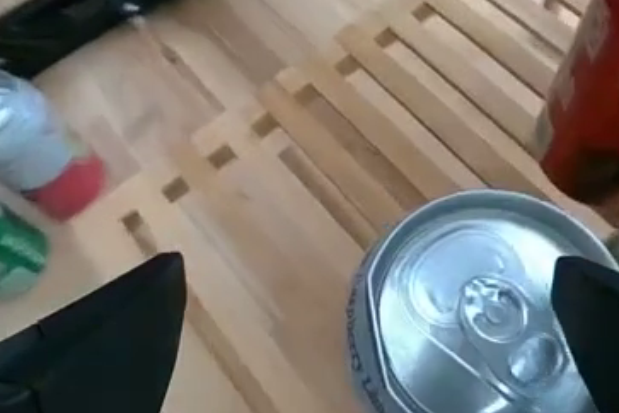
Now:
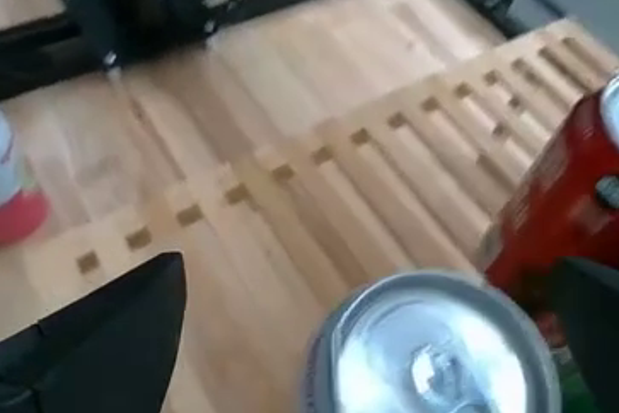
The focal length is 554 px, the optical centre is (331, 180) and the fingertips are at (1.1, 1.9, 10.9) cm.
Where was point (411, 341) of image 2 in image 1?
[459, 274]
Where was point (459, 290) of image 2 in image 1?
[508, 206]
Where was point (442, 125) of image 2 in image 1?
[477, 5]
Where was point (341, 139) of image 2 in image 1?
[365, 43]
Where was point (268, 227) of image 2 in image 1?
[302, 153]
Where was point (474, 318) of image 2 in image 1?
[531, 235]
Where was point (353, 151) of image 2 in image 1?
[381, 53]
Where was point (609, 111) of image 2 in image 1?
out of view
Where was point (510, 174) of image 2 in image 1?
[559, 45]
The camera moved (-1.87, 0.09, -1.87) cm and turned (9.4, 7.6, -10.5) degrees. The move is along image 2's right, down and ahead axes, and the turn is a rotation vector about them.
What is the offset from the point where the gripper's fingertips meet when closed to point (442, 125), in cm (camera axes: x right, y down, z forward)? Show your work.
Match in image 1: (477, 5)
Lens distortion: small
Corrected for the turn = (477, 5) rotated by (-9.4, -7.6, 10.5) degrees = (417, 125)
Disparity in x = 417 − 442 = -25 px
Pixels from centre = 417 − 331 = 86 px
Depth = (focal length × move right − pixels from centre × move ahead) ÷ disparity = (554 × (-1.87) − 86 × (-1.87)) ÷ (-25) = (-1035.98 − (-160.82)) ÷ (-25) = -875.16 ÷ (-25) = 35.0 cm
Right of the camera = (x − centre x) × depth ÷ focal length = (442 − 331) × 35.0 ÷ 554 = 7.0 cm
Down from the camera = (y − centre y) × depth ÷ focal length = (125 − 180) × 35.0 ÷ 554 = -3.5 cm
From the fingertips = (right, down, depth) − fingertips = (7.0, -3.5, 35.0) − (1.1, 1.9, 10.9) = (5.9, -5.4, 24.1) cm
Is that point where the fingertips would close? no
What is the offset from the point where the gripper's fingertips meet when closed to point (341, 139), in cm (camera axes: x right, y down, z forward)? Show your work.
Match in image 1: (365, 43)
Lens distortion: small
Corrected for the turn = (365, 43) rotated by (-9.4, -7.6, 10.5) degrees = (307, 138)
Disparity in x = 307 − 341 = -34 px
Pixels from centre = 307 − 331 = -24 px
Depth = (focal length × move right − pixels from centre × move ahead) ÷ disparity = (554 × (-1.87) − (-24) × (-1.87)) ÷ (-34) = (-1035.98 − 44.88) ÷ (-34) = -1080.86 ÷ (-34) = 31.8 cm
Right of the camera = (x − centre x) × depth ÷ focal length = (341 − 331) × 31.8 ÷ 554 = 0.6 cm
Down from the camera = (y − centre y) × depth ÷ focal length = (139 − 180) × 31.8 ÷ 554 = -2.4 cm
From the fingertips = (right, down, depth) − fingertips = (0.6, -2.4, 31.8) − (1.1, 1.9, 10.9) = (-0.5, -4.3, 20.9) cm
Is that point where the fingertips would close? no
